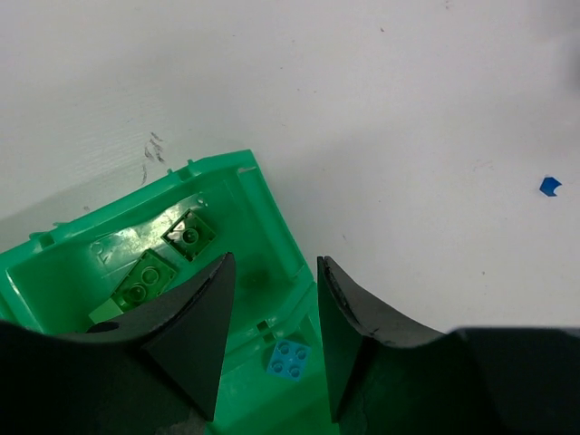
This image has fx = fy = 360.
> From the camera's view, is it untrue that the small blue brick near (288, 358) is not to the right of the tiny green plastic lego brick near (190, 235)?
yes
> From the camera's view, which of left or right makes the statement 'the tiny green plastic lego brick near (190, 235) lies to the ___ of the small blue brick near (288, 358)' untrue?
right
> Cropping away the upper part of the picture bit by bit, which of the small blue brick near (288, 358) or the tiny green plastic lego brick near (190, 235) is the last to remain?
the small blue brick
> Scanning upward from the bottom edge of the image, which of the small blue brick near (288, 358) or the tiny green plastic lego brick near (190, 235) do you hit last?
the tiny green plastic lego brick
